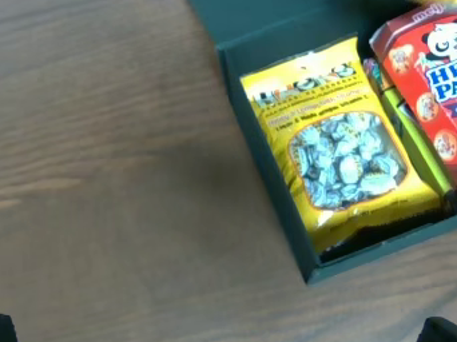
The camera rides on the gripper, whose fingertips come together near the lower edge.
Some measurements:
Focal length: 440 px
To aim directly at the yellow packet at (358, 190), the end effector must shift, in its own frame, down.
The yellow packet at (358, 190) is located 260 mm from the end effector's fingertips.
